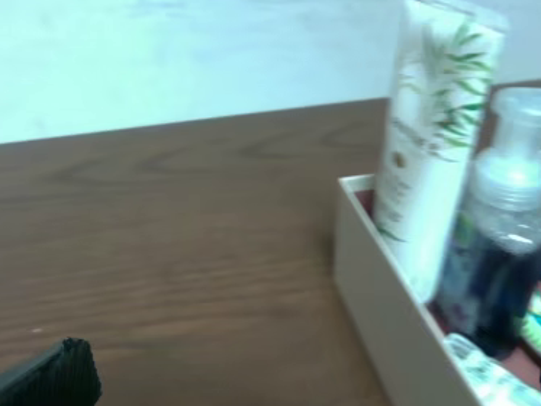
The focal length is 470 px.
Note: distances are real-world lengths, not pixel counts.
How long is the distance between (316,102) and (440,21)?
0.425m

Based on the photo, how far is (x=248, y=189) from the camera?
473mm

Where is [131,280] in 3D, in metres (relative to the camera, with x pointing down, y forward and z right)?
(0.059, 0.370, -0.105)

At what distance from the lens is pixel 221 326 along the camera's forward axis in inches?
12.92

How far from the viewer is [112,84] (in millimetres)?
559

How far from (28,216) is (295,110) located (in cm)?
34.4

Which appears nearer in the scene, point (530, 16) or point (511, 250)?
point (511, 250)

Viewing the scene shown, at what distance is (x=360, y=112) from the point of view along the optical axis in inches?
24.66

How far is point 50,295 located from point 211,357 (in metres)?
0.138

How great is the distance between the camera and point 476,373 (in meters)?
0.250

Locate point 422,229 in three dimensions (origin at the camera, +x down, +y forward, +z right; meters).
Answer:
(0.015, 0.264, 0.087)

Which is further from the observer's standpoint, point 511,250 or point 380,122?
point 380,122

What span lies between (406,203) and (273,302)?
0.440ft

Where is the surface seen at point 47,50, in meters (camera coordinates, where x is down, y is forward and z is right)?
(-0.165, 0.522, -0.239)

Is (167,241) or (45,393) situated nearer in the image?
(45,393)

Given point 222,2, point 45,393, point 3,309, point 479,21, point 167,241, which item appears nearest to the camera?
point 45,393

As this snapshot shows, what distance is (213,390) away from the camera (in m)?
0.288

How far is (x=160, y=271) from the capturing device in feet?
1.237

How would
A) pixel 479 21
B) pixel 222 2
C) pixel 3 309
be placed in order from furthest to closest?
pixel 222 2, pixel 3 309, pixel 479 21

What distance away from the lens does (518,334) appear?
0.285 meters

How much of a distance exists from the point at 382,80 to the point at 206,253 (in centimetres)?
39.0

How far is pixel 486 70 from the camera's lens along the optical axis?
7.96 inches

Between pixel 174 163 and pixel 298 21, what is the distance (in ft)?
0.756
